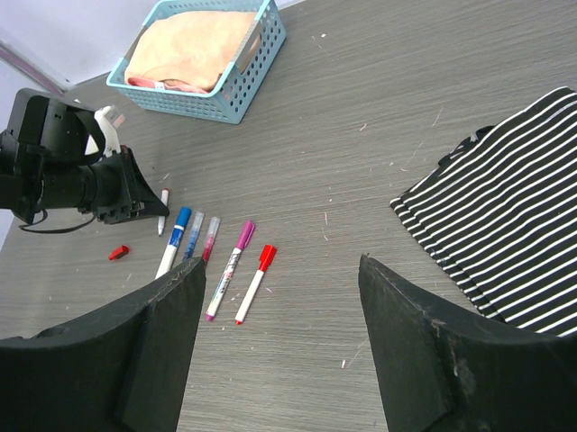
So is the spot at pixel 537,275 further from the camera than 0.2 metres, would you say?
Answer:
yes
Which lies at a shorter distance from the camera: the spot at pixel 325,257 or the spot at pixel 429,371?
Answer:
the spot at pixel 429,371
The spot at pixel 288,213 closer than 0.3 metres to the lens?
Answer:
no
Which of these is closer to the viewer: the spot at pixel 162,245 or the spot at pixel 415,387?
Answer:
the spot at pixel 415,387
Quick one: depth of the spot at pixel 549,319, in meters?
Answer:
0.302 metres
